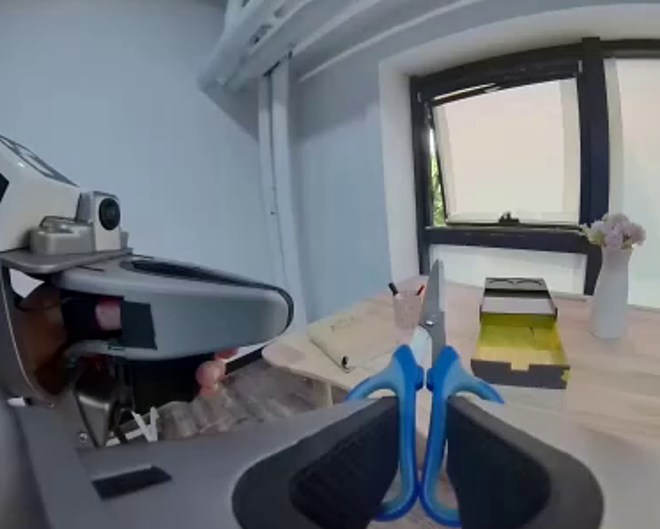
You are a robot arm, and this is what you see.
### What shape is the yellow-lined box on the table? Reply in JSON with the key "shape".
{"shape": "rectangular"}

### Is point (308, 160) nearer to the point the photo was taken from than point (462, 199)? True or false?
false

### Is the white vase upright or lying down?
Upright

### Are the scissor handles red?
No, they're blue

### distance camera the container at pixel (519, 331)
1.8 feet

